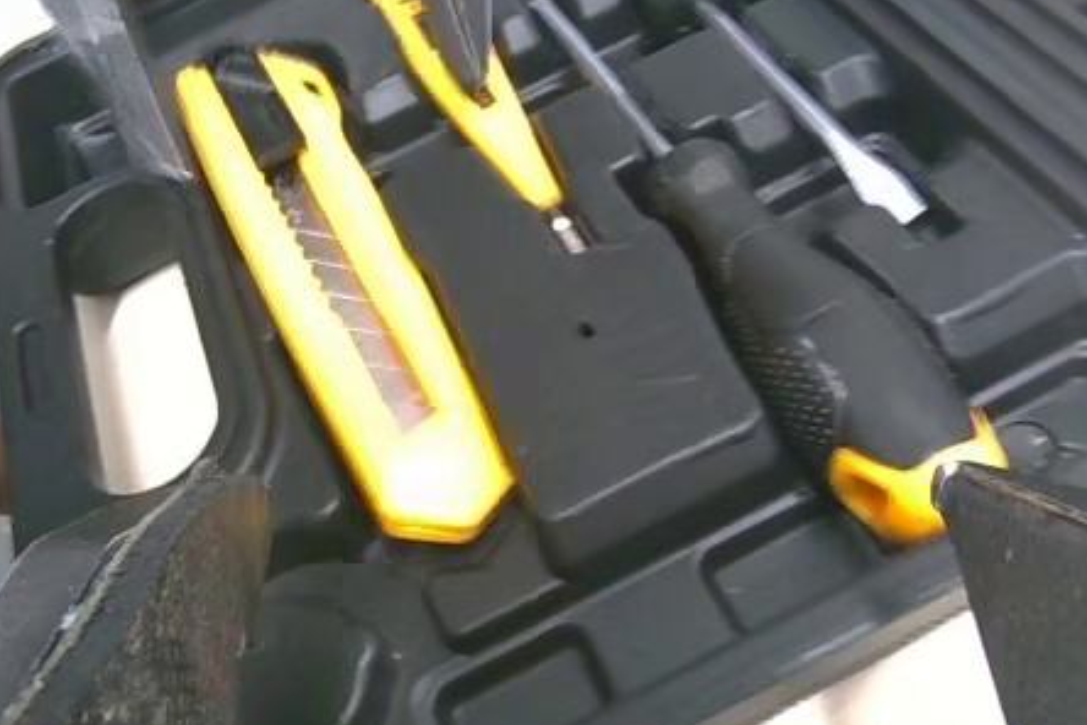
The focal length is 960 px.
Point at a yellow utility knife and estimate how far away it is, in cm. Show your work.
Location: (361, 326)
Edges: (279, 327), (412, 265)
Apparent size = sqrt((412 - 279)^2 + (327 - 265)^2) = 147 px
Real size ≈ 2.7 cm
Depth = focal length * real size / apparent size = 960 * 2.7 / 147 = 17.6 cm
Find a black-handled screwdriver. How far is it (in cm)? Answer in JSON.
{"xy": [858, 388], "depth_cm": 14.2}
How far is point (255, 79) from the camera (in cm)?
21.2
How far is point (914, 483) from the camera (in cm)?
13.3
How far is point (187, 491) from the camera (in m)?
0.088
